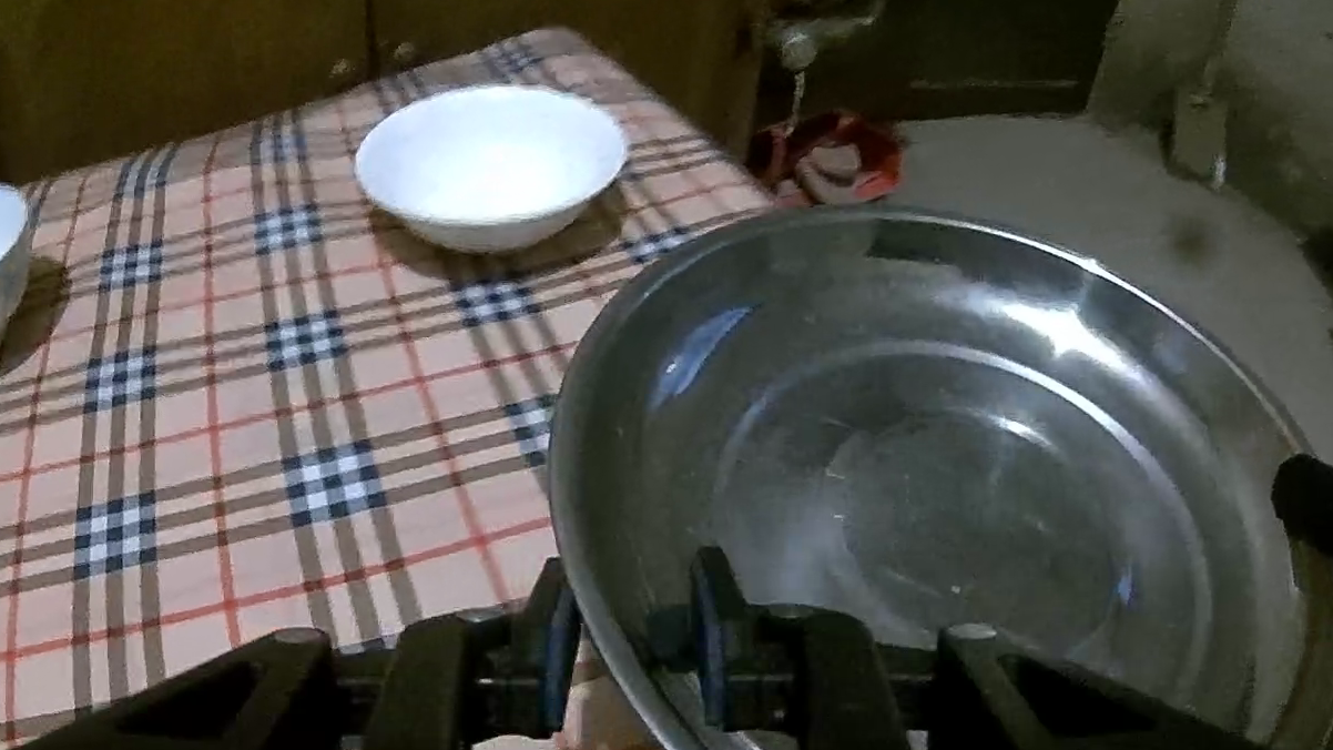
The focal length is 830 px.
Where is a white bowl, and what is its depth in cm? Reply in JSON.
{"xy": [487, 169], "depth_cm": 48.6}
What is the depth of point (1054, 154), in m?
1.70
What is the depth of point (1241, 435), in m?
0.20
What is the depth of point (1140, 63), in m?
1.81
